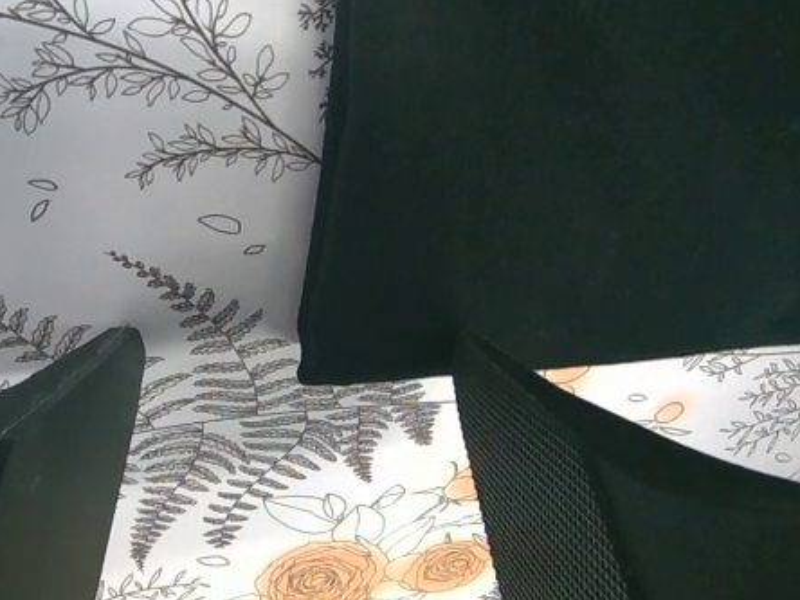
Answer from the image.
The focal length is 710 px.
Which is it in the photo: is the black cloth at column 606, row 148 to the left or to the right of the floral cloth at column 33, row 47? right
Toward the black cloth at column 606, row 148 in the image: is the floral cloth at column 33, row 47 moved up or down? down
